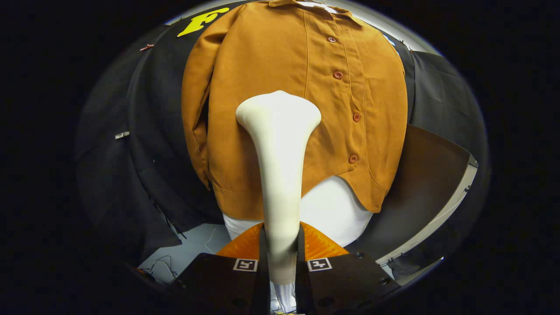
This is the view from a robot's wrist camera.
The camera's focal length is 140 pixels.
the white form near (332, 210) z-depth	25.0 cm
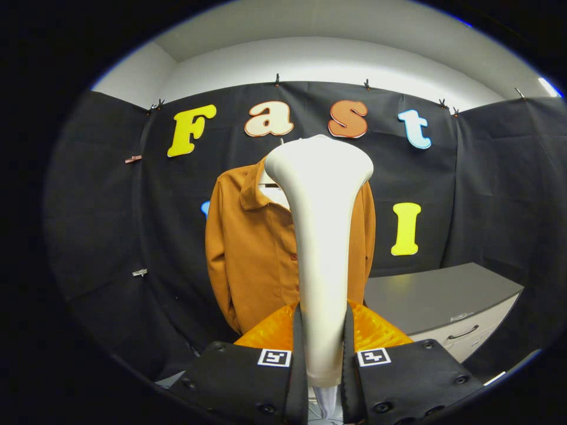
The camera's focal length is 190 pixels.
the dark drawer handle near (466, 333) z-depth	21.6 cm
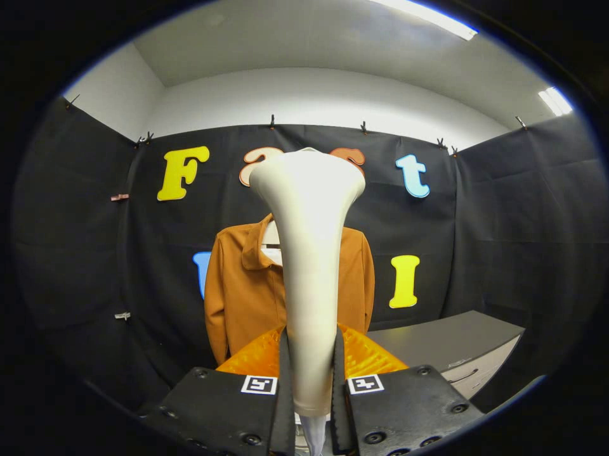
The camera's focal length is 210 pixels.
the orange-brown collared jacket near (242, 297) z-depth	47.0 cm
